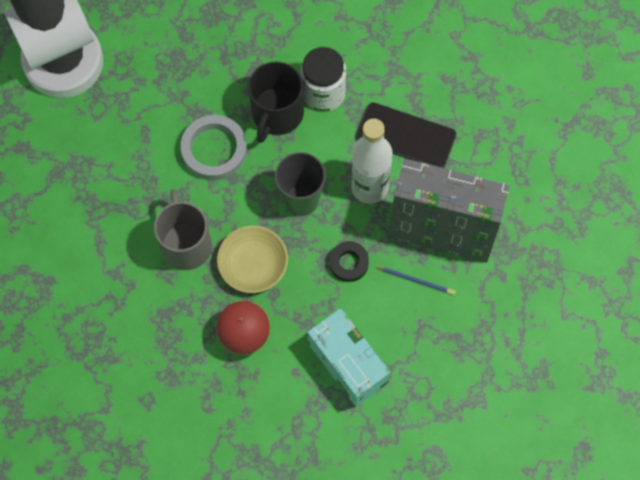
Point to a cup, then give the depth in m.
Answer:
(300, 182), 2.240 m

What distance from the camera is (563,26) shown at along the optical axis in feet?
7.679

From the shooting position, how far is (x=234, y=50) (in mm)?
2332

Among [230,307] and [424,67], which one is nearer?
[230,307]

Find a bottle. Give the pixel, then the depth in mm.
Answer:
(371,164), 2098 mm

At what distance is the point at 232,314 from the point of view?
2.107 m

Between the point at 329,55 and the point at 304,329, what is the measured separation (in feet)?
1.424

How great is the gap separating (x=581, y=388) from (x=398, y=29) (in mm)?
670

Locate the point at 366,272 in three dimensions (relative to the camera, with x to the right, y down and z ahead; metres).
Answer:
(0.073, 0.051, 2.203)

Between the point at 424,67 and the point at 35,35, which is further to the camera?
the point at 424,67

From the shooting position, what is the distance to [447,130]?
2.272m

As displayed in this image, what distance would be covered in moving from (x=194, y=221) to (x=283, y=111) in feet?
0.734

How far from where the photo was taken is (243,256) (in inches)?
87.00

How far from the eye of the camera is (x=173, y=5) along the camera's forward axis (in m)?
2.361

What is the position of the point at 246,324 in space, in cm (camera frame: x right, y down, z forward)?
(-11.0, 12.7, 209.9)

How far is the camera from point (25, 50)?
2159 mm

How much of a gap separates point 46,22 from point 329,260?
0.569 m

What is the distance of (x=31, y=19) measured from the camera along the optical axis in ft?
6.998
